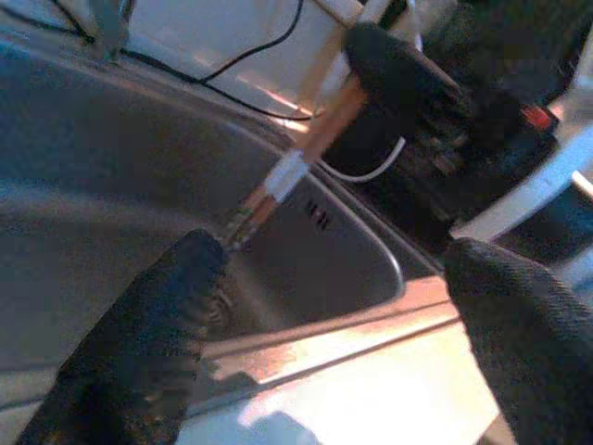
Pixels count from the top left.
Please tell me the depth of the point at (345, 353) as seen from the camera. Answer in a sentence.

The distance between the lens and the point at (345, 353) is 201 millimeters.

What's the camera's distance to the point at (388, 264)? Answer in a sentence.

From the look of it, the point at (388, 264) is 393 millimeters from the camera.

So how far is the point at (388, 264) from the point at (345, 353)? Answer in a sentence.

As the crow flies, the point at (388, 264) to the point at (345, 353) is 205 millimeters.

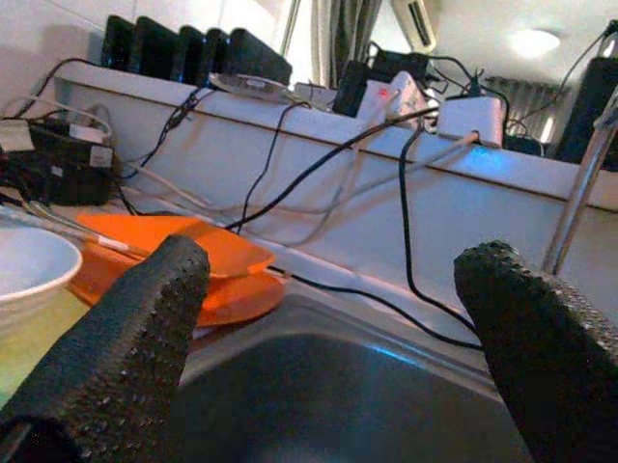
Please tell me the depth of the point at (139, 202) as seen from the camera. Answer in a sentence.

The distance between the lens and the point at (139, 202) is 668 millimeters.

What's the camera's distance to the point at (235, 133)? Answer in a sentence.

From the look of it, the point at (235, 133) is 580 millimeters from the camera.

So how far is the point at (375, 274) from the point at (154, 309)? Answer in a sentence.

As the crow flies, the point at (375, 274) to the point at (154, 309) is 462 millimeters.

